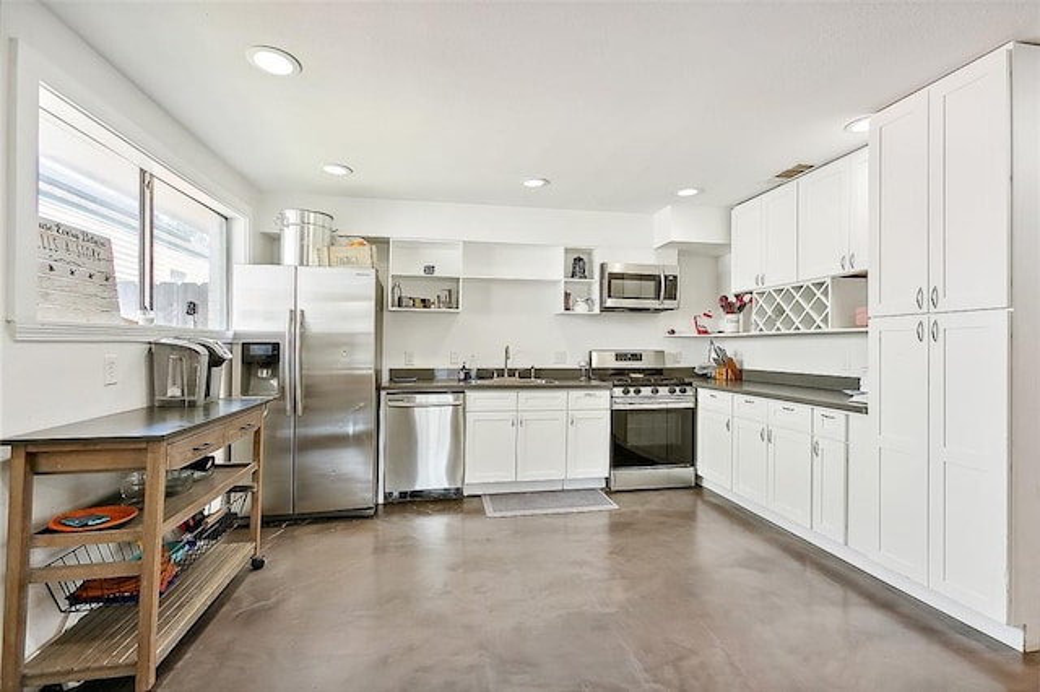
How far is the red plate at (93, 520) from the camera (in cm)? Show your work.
Edge pixels: (48, 523), (138, 514)
Actual span ~ 33.2 cm
Apparent span = sqrt((138 - 48)**2 + (523 - 514)**2) = 90 px
Focal length ~ 480 px
Distance = focal length * actual span / apparent span = 480 * 33.2 / 90 = 177.1 cm
